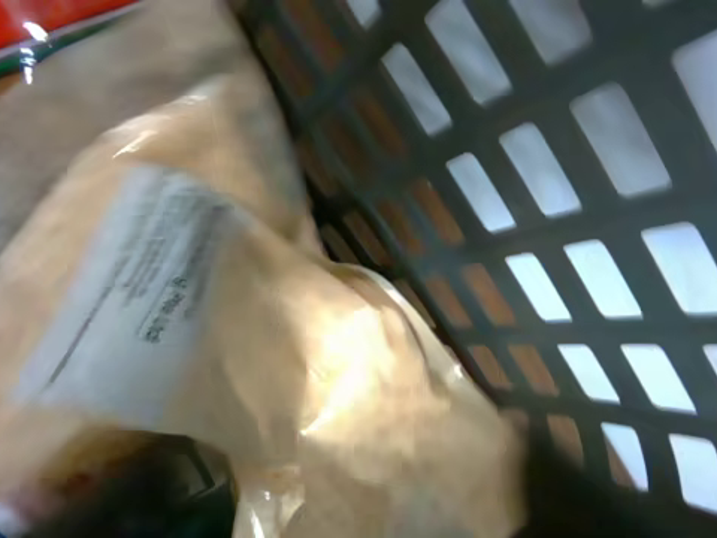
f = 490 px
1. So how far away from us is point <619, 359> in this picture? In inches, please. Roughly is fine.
6 inches
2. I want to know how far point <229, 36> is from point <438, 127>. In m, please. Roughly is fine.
0.08 meters
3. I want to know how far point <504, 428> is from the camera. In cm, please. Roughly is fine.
21 centimeters
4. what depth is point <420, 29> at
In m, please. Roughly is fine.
0.13 meters
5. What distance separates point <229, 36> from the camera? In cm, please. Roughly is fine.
16 centimeters
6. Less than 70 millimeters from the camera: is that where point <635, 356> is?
no
